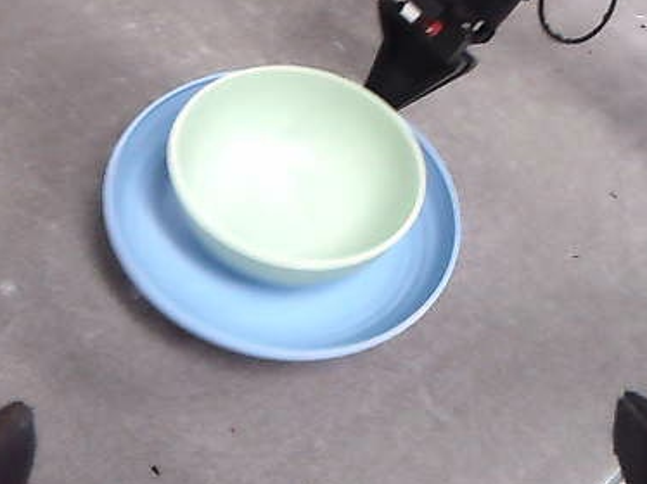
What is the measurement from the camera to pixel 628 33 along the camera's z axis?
751mm

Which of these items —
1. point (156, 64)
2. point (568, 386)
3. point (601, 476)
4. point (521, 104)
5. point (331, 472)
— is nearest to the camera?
point (331, 472)

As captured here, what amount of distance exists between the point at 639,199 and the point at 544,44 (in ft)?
0.62

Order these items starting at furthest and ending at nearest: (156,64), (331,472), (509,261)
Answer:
(156,64) → (509,261) → (331,472)

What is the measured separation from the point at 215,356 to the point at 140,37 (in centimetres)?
29.0

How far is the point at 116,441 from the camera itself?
1.287 feet

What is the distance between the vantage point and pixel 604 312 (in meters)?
0.52

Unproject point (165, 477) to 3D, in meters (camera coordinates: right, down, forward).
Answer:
(-0.077, 0.115, 0.386)

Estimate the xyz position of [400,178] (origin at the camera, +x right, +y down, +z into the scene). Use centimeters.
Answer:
(4.6, -3.8, 46.5)

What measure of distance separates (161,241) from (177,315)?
0.173 feet

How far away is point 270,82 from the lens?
1.560 feet

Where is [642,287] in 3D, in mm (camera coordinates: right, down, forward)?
(218, 31, 537)

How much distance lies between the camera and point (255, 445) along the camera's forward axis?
0.41 metres

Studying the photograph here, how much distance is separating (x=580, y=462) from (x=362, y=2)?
436mm

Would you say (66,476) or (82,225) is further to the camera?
(82,225)

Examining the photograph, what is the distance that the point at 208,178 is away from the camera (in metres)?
0.46

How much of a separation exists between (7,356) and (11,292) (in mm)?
41

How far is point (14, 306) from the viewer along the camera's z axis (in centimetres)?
42.9

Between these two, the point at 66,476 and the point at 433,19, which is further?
the point at 433,19

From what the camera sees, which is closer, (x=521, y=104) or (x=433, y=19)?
(x=433, y=19)

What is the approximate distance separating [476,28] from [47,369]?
325 millimetres

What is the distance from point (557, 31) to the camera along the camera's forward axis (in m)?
0.73

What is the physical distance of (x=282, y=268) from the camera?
40.9cm
